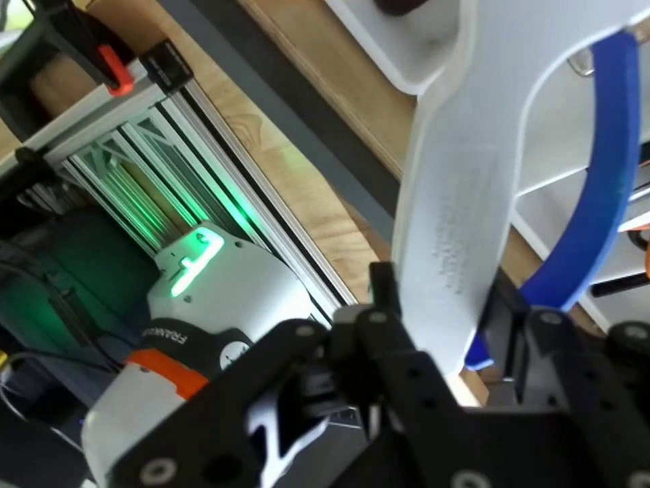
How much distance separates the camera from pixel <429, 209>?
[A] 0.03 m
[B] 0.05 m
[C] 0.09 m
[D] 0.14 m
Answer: D
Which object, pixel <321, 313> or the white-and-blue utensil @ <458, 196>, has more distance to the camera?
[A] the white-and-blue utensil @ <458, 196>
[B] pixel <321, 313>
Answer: B
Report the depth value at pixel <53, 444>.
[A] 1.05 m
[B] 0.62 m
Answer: B
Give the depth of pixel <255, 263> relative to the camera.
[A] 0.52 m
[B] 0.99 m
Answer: A
